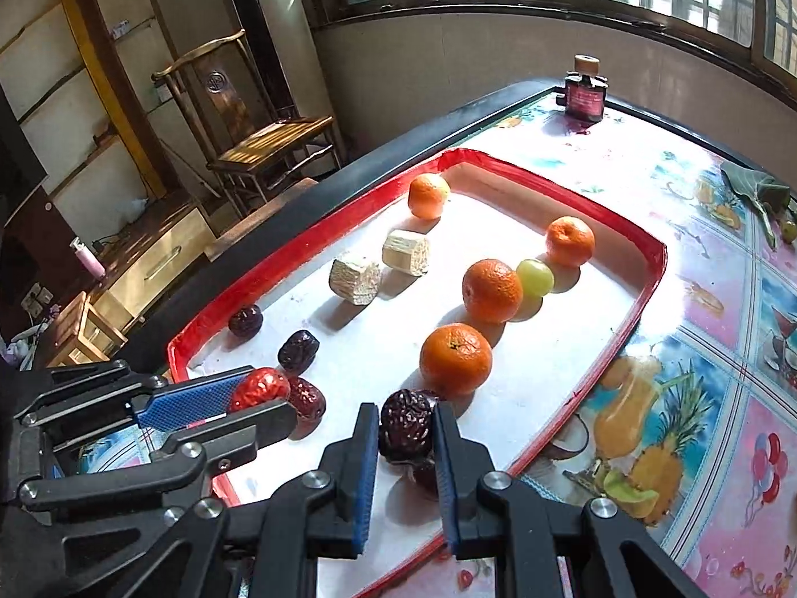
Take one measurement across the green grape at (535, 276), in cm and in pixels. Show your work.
Real size ≈ 2.4 cm
Opposite edges: (529, 259), (543, 296)
Size in pixels = √((543 - 529)² + (296 - 259)²) = 40 px
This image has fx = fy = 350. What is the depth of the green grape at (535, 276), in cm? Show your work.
Distance from the camera = focal length × real size / size in pixels = 350 × 2.4 / 40 = 21.0 cm
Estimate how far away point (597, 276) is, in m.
0.214
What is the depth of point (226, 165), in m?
1.170
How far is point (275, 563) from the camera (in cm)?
5.3
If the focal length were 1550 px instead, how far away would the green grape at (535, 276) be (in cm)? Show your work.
Distance from the camera = focal length × real size / size in pixels = 1550 × 2.4 / 40 = 93.0 cm
